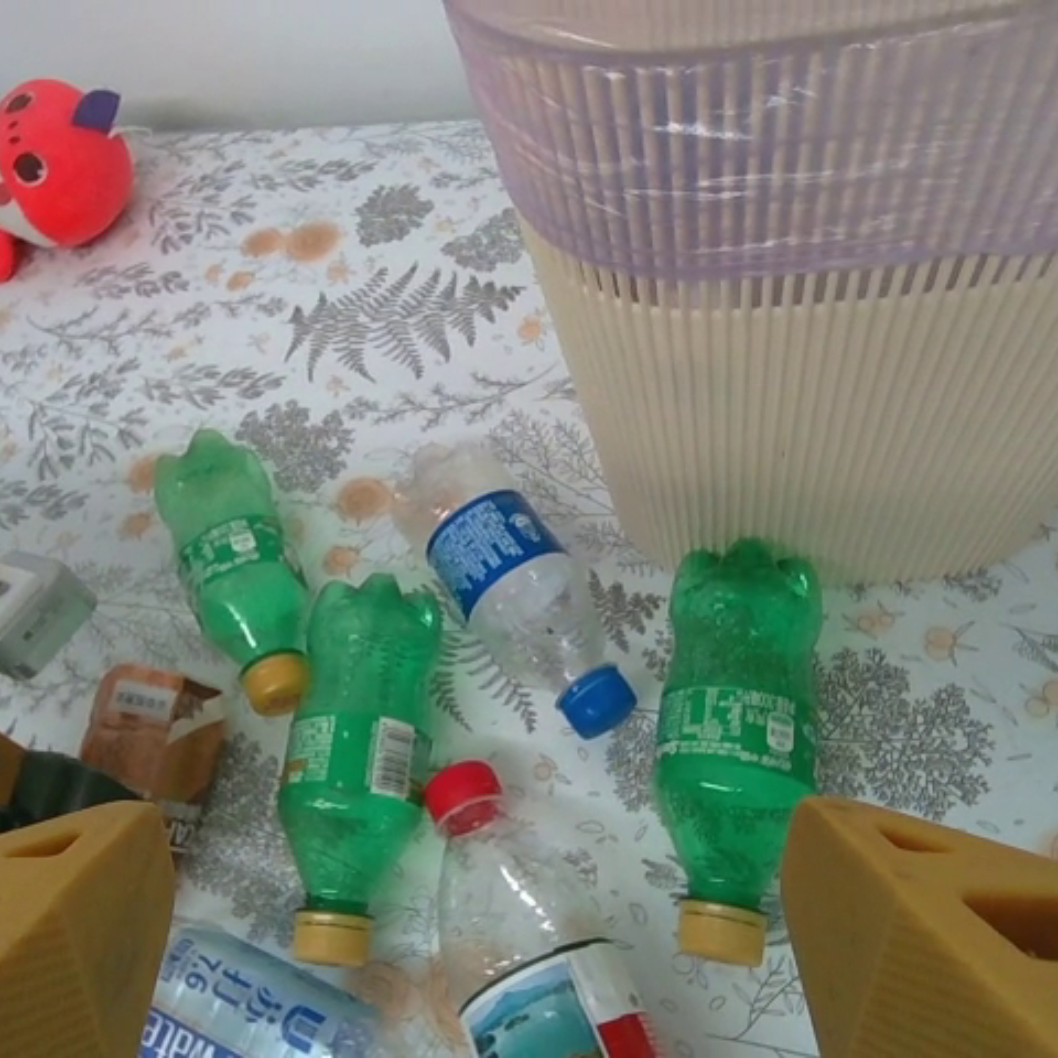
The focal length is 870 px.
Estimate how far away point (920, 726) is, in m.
0.360
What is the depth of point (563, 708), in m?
0.370
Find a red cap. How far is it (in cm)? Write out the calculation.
Pixel: (468, 799)
Opposite edges: (430, 814), (499, 780)
Apparent span = sqrt((499 - 430)^2 + (814 - 780)^2) = 77 px
True span: about 3.2 cm
Depth = focal length * true span / apparent span = 870 * 3.2 / 77 = 36.2 cm
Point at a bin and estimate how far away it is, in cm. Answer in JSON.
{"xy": [823, 375], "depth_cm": 26.4}
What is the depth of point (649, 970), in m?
0.339
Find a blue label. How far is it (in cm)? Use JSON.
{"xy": [239, 1003], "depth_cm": 31.3}
